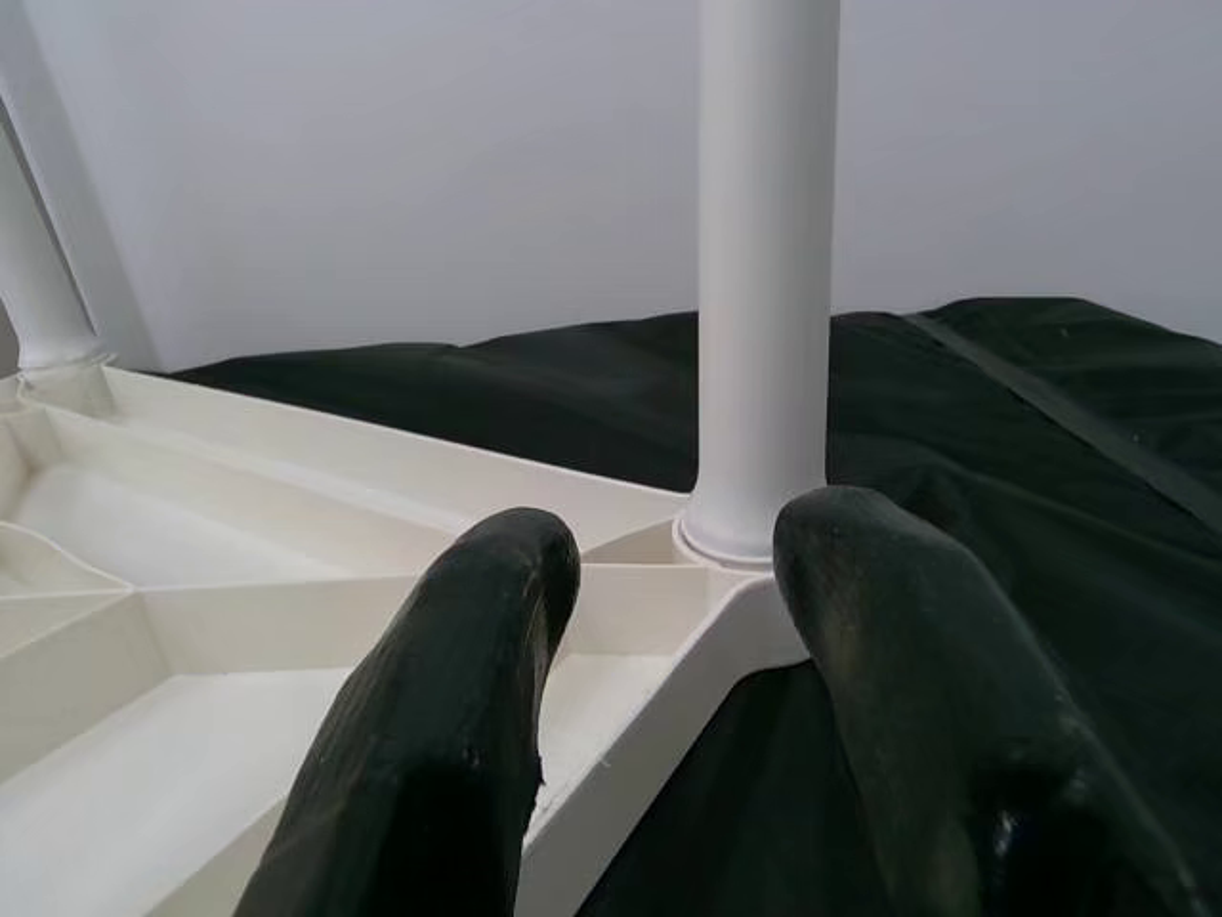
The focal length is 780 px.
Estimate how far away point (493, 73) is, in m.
0.473
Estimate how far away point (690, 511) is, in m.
0.221
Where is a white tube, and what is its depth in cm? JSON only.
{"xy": [770, 48], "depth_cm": 16.8}
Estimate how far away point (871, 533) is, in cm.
8.0
